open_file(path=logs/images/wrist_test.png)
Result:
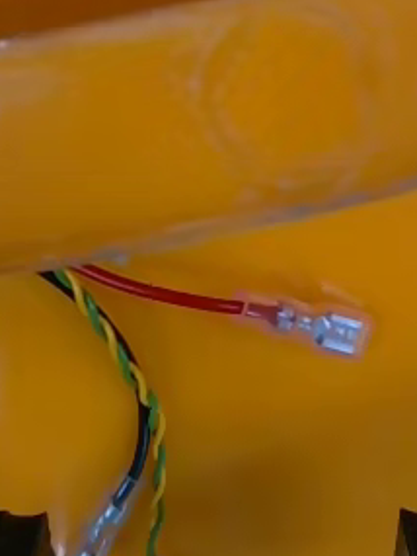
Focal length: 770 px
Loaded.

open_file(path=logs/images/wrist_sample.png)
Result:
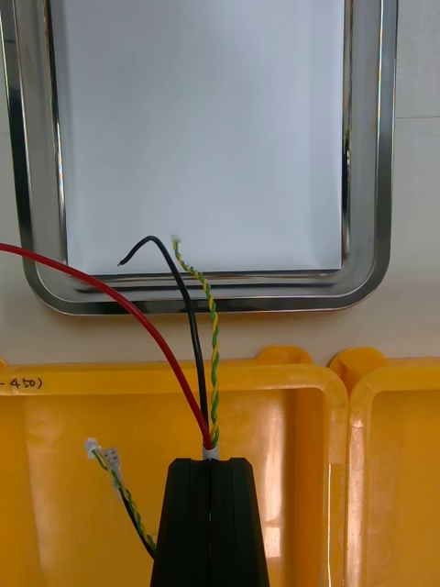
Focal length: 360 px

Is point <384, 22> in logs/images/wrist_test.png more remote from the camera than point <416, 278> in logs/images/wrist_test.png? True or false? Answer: False
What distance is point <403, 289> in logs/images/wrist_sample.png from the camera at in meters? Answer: 0.285 m
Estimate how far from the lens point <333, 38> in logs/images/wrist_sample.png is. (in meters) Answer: 0.257 m
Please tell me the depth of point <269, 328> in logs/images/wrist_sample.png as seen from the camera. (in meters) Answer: 0.291 m
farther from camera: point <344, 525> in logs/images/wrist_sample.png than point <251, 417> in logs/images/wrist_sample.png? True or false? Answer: False
